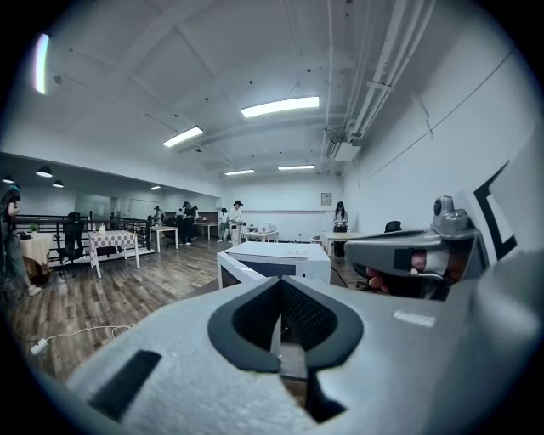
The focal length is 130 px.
**Question:** Distance from camera to pixel column 158, row 240 minus distance to pixel column 365, row 283: what is it?
A: 2.12 m
B: 1.44 m
C: 3.11 m
**Answer:** B: 1.44 m

**Question:** Which has more distance from the camera: pixel column 184, row 179 or pixel column 192, row 120?
A: pixel column 192, row 120
B: pixel column 184, row 179
**Answer:** B: pixel column 184, row 179

**Question:** Next: depth of pixel column 318, row 165 minus depth of pixel column 338, row 221.
A: 1.19 m
B: 0.81 m
**Answer:** B: 0.81 m

**Question:** What is the depth value of pixel column 181, row 274?
A: 2.09 m
B: 1.01 m
C: 4.32 m
D: 0.49 m
**Answer:** A: 2.09 m

**Question:** Based on this photo, what's the distance between pixel column 318, row 165 and pixel column 192, row 120?
A: 4.37 m
B: 9.38 m
C: 20.14 m
D: 2.04 m
**Answer:** A: 4.37 m

